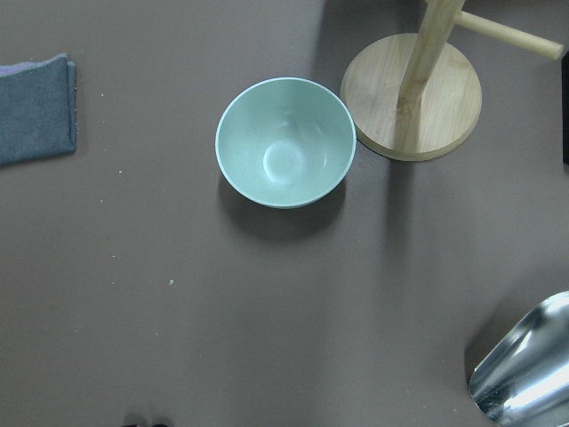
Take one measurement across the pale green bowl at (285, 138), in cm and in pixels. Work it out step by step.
Physical size ~ 13.1 cm
Opposite edges: (237, 190), (333, 94)
Size in pixels = sqrt((333 - 237)**2 + (190 - 94)**2) = 136 px
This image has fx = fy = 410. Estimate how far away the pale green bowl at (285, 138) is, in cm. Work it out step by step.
Distance = focal length * physical size / size in pixels = 410 * 13.1 / 136 = 39.5 cm
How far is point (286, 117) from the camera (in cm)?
43.1
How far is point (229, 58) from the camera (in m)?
0.48
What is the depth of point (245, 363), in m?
0.39
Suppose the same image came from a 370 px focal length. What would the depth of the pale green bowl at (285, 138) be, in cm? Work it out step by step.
Distance = focal length * physical size / size in pixels = 370 * 13.1 / 136 = 35.6 cm
